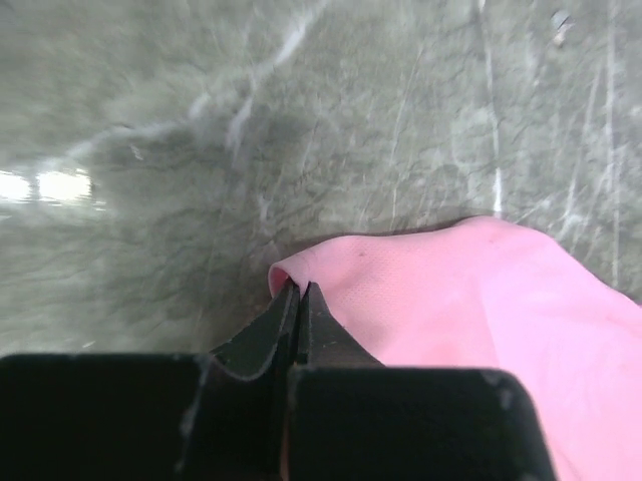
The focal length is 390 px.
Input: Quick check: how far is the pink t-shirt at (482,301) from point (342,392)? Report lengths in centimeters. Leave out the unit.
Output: 19.7
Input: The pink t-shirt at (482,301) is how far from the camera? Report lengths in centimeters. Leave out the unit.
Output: 20.9
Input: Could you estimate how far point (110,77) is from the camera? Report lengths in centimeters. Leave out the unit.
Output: 13.2
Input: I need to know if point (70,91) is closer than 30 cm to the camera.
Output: yes
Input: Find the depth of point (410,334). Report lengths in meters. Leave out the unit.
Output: 0.189
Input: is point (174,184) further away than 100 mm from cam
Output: yes
